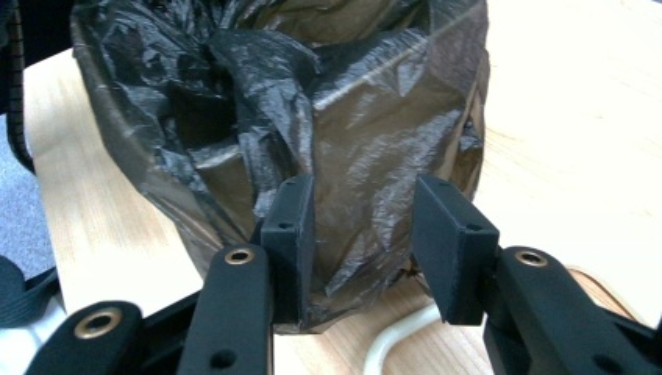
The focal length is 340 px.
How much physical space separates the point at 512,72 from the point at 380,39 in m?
0.260

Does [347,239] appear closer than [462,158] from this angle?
Yes

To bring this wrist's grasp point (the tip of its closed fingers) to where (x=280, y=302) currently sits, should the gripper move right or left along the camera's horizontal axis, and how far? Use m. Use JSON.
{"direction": "left", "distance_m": 0.020}

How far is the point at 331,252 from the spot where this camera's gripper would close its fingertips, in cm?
2.4

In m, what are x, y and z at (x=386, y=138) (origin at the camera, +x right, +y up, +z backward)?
(0.022, 0.019, -0.130)

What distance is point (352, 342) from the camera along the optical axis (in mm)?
201

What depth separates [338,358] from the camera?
19.8 centimetres

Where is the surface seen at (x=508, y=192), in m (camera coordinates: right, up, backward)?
(0.130, -0.003, -0.246)

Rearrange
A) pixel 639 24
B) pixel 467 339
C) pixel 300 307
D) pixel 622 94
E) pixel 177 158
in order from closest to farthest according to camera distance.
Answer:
1. pixel 300 307
2. pixel 177 158
3. pixel 467 339
4. pixel 622 94
5. pixel 639 24

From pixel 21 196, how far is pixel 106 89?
4.629ft

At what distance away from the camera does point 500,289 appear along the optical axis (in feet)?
0.226

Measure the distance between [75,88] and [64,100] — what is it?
21 millimetres

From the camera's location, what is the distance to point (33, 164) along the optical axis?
13.07 inches

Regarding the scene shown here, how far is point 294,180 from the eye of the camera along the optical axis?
0.097 m

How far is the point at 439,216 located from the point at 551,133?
0.811 ft

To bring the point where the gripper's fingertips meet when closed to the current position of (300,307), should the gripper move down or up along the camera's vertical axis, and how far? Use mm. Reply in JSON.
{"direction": "down", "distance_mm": 18}

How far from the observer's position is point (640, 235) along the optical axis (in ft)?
0.711

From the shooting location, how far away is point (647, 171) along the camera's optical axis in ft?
0.793

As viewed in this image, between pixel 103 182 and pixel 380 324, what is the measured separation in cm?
27.0

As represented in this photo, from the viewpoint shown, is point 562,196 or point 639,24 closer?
point 562,196

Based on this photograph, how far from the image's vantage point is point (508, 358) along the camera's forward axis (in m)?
0.065

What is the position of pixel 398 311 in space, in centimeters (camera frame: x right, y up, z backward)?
(4.3, -7.6, -20.8)

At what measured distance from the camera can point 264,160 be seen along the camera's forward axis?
106 mm

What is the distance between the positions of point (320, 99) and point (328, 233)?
49mm

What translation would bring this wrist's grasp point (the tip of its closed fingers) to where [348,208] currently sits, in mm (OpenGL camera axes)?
(-2, 1, -15)

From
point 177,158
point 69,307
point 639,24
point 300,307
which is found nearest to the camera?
point 300,307

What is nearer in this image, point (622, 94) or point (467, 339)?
point (467, 339)
